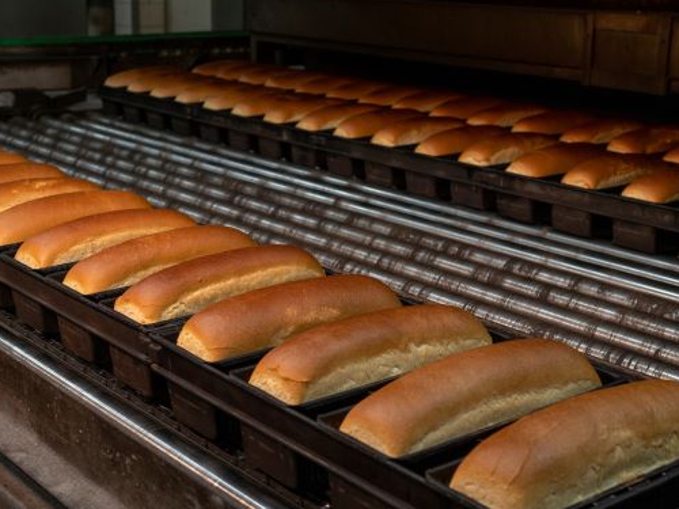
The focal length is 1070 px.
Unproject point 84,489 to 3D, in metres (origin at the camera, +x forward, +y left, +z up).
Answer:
(2.11, 0.50, -0.46)

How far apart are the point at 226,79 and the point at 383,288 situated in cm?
315

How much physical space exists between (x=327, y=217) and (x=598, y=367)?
1.57 meters

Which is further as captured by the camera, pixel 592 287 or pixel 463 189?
pixel 463 189

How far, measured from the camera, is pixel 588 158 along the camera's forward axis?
134 inches

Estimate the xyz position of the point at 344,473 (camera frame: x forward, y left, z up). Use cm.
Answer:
(157, -1, -32)

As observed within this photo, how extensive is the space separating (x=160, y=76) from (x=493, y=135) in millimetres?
2023

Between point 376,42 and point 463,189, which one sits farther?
point 376,42

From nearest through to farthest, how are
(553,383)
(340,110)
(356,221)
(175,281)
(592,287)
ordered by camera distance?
1. (553,383)
2. (175,281)
3. (592,287)
4. (356,221)
5. (340,110)

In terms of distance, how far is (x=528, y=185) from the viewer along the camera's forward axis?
324 cm

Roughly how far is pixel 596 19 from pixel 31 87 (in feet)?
9.90

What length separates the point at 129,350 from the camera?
6.71ft

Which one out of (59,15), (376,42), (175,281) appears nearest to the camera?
(175,281)

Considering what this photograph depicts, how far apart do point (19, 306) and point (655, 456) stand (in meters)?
1.49

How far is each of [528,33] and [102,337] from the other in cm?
255

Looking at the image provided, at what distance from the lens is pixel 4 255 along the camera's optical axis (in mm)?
2486

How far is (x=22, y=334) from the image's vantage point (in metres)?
2.45

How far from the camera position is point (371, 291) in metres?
2.17

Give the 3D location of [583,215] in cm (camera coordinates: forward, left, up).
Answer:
(311, -71, 11)

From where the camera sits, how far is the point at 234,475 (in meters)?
1.81

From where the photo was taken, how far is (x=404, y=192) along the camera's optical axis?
3.70 m

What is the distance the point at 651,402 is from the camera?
1681mm
